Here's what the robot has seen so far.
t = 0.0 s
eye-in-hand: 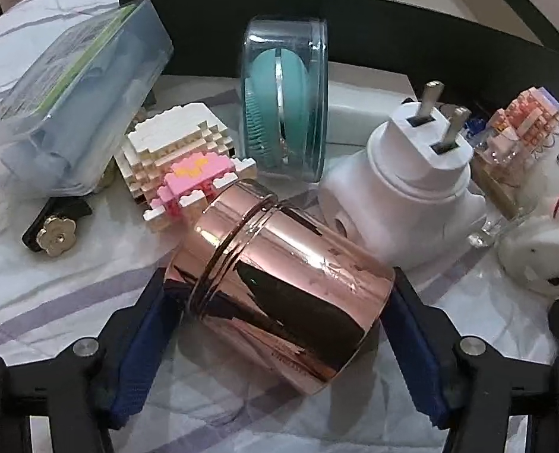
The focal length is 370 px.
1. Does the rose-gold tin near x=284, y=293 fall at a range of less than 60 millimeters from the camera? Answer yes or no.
No.
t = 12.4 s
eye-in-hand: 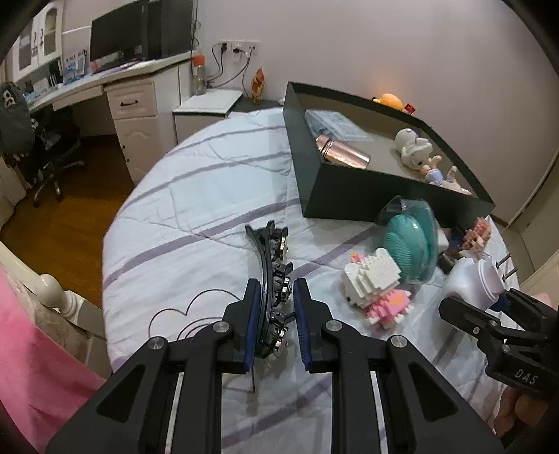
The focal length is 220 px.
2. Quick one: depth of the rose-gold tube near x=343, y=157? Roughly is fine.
About 176 millimeters.
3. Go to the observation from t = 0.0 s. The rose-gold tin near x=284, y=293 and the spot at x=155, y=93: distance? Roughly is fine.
About 125 millimeters.
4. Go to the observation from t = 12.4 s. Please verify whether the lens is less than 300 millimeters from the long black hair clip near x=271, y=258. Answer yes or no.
Yes.
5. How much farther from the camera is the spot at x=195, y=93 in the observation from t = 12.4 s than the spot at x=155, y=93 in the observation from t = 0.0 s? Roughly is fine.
884 millimeters.
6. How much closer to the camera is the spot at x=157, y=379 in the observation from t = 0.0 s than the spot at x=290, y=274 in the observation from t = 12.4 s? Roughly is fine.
39 millimeters.
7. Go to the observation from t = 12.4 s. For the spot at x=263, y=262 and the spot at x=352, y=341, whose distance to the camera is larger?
The spot at x=263, y=262.
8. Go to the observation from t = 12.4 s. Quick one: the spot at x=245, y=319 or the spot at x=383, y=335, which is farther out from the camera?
The spot at x=383, y=335.
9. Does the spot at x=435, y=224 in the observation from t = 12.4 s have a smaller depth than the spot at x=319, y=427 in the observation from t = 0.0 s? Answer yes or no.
No.
